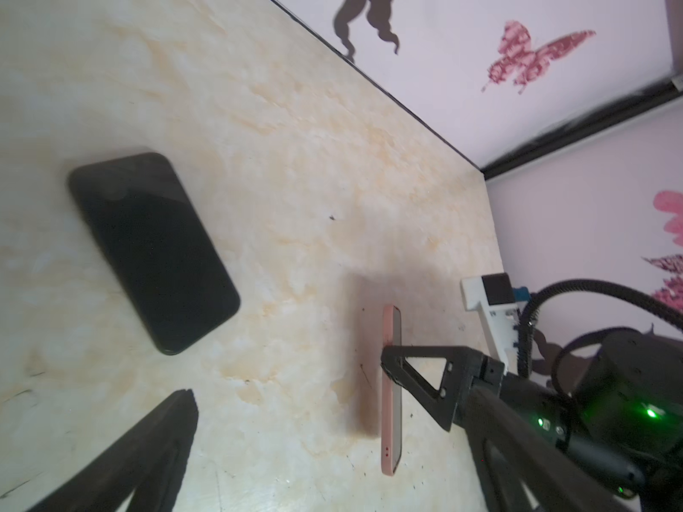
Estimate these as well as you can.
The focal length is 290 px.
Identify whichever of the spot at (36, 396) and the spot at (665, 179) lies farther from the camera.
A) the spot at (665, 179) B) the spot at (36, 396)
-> A)
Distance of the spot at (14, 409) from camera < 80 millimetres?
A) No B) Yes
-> A)
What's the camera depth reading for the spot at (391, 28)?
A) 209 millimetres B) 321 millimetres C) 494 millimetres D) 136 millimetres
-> C)
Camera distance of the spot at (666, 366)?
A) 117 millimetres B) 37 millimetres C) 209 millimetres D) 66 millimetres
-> C)
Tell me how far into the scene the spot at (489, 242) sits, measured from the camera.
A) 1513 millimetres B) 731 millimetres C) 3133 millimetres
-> B)
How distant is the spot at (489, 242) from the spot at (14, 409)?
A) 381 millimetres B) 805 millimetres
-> B)
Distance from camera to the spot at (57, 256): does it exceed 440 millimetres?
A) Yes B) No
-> B)
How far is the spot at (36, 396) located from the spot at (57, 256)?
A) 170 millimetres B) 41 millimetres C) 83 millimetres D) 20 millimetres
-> C)
